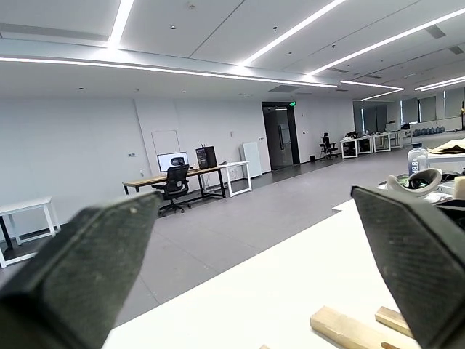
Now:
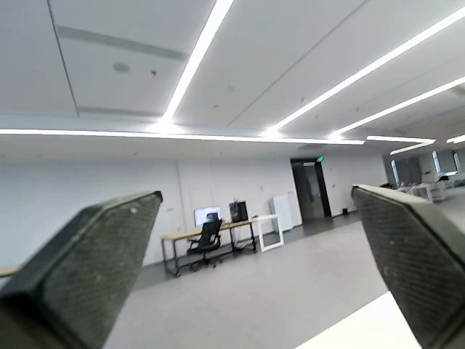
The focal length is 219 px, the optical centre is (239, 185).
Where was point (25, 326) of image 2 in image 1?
on the gripper
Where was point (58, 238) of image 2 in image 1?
on the gripper
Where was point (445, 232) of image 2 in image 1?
on the gripper
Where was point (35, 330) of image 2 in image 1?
on the gripper
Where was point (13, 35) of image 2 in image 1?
out of view
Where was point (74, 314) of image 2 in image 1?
on the gripper
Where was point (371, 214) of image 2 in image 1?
on the gripper
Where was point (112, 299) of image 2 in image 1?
on the gripper
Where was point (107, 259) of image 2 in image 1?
on the gripper
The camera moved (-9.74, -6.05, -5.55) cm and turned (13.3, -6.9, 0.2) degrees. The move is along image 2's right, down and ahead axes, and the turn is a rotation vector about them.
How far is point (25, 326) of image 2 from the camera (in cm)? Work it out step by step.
Same point in image 1: it moves with the camera, so can't triangulate
Depth by eye ≈ 4.4 cm
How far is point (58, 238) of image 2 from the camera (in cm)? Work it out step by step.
Same point in image 1: it moves with the camera, so can't triangulate
Depth by eye ≈ 5.4 cm
